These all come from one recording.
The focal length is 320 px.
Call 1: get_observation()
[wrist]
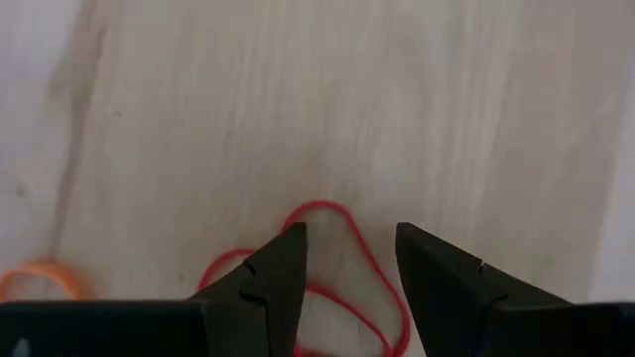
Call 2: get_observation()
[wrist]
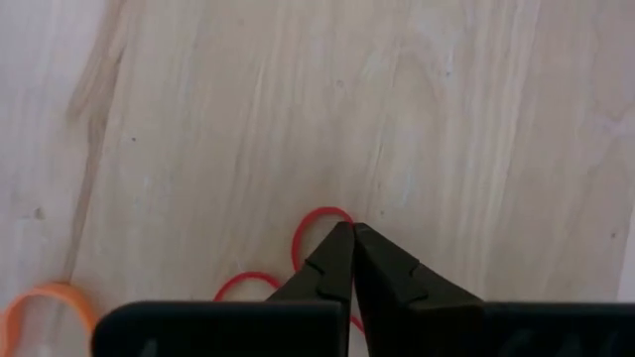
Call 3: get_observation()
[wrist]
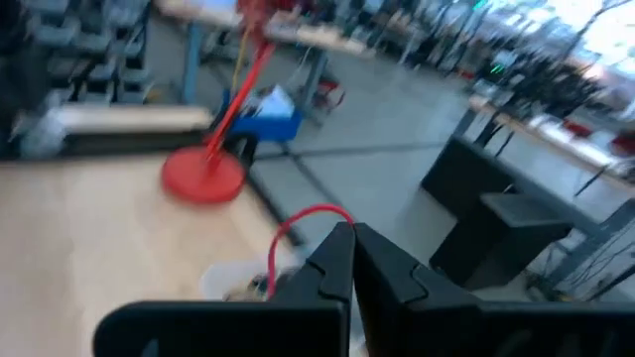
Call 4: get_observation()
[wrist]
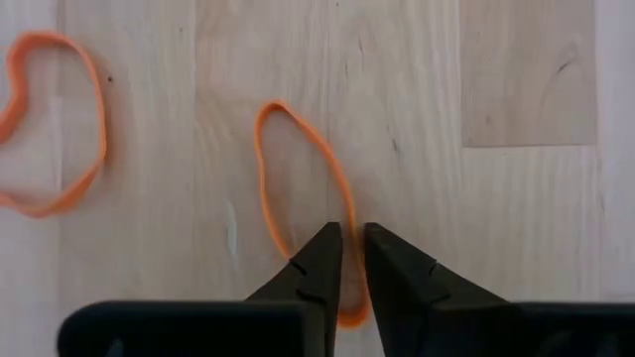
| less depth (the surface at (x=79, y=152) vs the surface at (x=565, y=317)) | The surface at (x=565, y=317). |
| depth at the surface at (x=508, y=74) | 0.104 meters. |
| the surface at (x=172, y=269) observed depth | 0.104 meters. |
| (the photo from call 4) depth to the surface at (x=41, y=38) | 0.104 meters. |
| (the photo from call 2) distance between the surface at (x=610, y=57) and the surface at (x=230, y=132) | 0.121 meters. |
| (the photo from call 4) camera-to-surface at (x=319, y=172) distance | 0.104 meters. |
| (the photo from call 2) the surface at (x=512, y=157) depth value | 0.098 meters. |
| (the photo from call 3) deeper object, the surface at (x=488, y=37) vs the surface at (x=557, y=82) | The surface at (x=488, y=37). |
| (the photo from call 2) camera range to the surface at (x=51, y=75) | 0.085 meters. |
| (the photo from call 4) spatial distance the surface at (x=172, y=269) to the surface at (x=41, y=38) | 0.087 meters. |
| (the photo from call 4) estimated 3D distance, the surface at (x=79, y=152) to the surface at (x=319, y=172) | 0.079 meters. |
